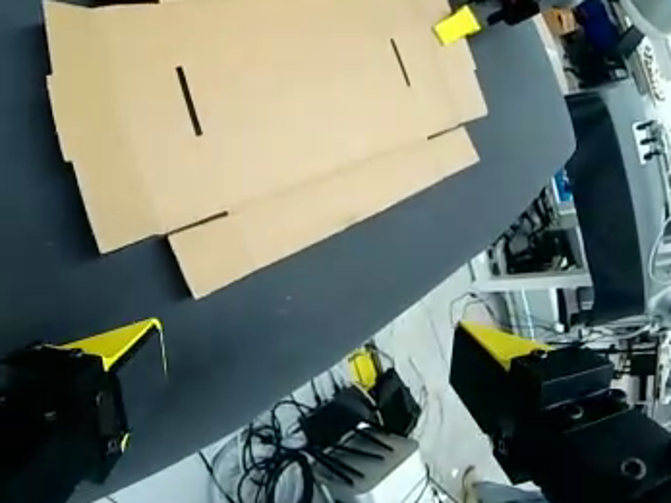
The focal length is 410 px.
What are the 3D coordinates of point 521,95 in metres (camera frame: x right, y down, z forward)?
(0.263, -0.206, 0.497)

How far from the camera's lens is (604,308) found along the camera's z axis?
3.879ft

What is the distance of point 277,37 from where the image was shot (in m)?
0.250

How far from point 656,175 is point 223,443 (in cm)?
202.8

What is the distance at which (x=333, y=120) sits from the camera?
276 mm

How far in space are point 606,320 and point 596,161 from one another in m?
0.557

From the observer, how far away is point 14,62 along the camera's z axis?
0.487 feet

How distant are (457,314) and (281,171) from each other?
149.6 centimetres

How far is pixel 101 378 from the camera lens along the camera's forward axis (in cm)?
7.7

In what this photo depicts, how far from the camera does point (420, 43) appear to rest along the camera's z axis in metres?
0.348

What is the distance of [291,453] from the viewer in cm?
94.6

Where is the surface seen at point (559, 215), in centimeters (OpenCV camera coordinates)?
(125.3, -15.3, 203.3)

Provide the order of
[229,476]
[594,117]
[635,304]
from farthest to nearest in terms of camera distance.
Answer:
[635,304] > [594,117] > [229,476]

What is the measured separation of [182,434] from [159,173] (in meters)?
0.145

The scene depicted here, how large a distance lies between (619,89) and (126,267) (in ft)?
5.274

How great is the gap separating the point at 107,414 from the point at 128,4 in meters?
0.222

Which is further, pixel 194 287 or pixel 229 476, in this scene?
pixel 229 476

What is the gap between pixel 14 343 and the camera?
5.92 inches

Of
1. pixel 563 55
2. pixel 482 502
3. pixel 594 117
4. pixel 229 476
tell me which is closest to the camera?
pixel 229 476

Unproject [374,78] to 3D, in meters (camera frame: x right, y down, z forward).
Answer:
(0.032, -0.137, 0.304)

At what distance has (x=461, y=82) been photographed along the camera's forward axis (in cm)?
38.4

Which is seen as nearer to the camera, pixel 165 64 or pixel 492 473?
pixel 165 64

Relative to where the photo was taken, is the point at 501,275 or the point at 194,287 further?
the point at 501,275
